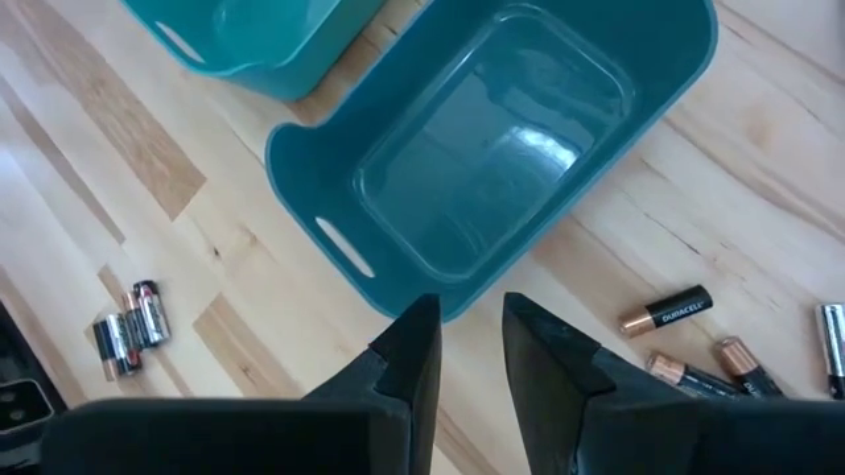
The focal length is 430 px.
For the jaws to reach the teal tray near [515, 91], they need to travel 1.8 inches to the right, 1.9 inches up and 7.7 inches forward.
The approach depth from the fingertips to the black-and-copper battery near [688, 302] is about 4.3 inches.
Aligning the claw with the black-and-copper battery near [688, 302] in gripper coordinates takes 5.2 inches to the right and 2.3 inches down.
